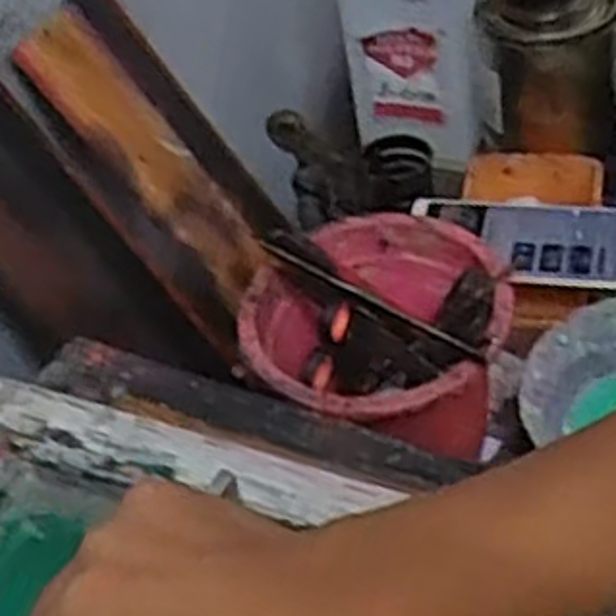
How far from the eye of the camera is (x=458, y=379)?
0.590 m

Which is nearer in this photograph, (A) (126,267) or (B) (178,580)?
(B) (178,580)

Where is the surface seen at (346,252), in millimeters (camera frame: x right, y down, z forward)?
(24, -35, 709)

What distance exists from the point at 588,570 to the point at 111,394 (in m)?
0.316

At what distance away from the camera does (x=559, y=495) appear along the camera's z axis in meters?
0.335

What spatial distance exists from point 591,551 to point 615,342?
15.67 inches

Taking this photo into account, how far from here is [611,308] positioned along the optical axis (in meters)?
0.703

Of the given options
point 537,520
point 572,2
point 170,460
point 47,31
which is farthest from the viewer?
point 572,2

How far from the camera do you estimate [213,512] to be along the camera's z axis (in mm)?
387

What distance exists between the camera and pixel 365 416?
23.25 inches

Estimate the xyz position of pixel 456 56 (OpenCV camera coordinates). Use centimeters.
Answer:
(11.1, -18.8, 83.8)

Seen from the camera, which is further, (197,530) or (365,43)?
(365,43)

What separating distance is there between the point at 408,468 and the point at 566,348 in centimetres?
20.5

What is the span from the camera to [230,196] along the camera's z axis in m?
0.759

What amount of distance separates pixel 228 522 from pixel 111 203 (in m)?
0.400

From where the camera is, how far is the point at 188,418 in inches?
22.38

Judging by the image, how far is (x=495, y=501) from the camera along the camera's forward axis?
1.136ft

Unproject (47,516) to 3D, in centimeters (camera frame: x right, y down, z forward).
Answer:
(-11.6, 9.2, 53.7)

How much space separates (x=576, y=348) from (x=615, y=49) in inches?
11.73

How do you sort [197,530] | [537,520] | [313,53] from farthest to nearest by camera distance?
1. [313,53]
2. [197,530]
3. [537,520]

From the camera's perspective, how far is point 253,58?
1.036 metres

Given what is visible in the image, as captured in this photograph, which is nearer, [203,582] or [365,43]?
[203,582]
